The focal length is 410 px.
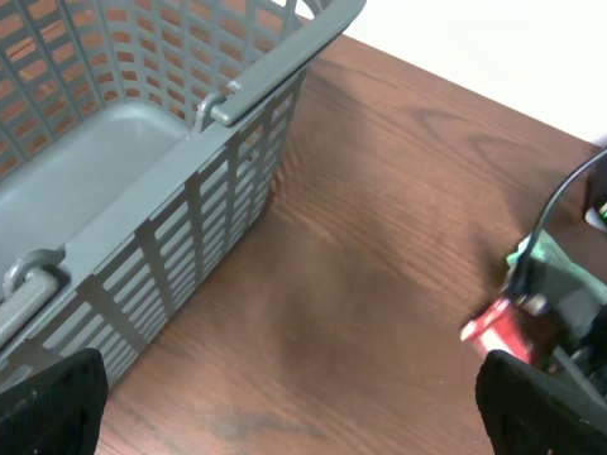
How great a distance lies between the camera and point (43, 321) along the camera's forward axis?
0.477 feet

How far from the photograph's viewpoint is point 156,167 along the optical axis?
173 mm

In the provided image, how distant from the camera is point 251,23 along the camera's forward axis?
333 millimetres

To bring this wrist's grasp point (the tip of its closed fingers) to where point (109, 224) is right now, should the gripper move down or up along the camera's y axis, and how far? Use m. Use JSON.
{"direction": "up", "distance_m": 0.035}

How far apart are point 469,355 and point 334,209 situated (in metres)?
0.22

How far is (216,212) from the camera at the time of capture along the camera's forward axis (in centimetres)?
29.3

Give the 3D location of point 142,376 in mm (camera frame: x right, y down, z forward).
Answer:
(-152, 140, 380)

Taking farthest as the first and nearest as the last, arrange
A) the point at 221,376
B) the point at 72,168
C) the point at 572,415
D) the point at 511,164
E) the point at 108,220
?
the point at 511,164 > the point at 72,168 > the point at 221,376 > the point at 108,220 > the point at 572,415

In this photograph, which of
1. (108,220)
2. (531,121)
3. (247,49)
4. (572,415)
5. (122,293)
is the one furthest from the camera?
(531,121)

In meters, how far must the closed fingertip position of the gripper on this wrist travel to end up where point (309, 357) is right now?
0.33

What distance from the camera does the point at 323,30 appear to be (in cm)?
22.2

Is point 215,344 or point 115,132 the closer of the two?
point 215,344

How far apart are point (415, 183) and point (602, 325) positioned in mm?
264

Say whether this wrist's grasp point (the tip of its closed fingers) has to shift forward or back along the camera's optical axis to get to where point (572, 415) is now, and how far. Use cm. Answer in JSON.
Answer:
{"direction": "back", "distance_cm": 2.9}

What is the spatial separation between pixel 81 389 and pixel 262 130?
209 millimetres

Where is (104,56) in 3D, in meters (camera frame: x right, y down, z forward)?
(-0.217, -0.187, 0.437)

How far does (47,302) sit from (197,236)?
15.2cm

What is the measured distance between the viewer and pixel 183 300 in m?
0.38

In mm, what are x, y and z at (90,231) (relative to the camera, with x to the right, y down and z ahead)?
(-82, 2, 154)

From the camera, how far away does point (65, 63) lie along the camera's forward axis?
16.04 inches

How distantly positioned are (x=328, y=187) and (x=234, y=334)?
8.28 inches

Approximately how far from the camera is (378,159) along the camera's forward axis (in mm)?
542

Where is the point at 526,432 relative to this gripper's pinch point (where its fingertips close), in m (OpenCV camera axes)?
(0.047, 0.006, -0.015)

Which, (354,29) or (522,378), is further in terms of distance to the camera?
(354,29)

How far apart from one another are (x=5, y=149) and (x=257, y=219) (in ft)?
0.87

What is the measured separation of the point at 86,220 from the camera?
424 millimetres

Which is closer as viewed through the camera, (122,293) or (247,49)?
(122,293)
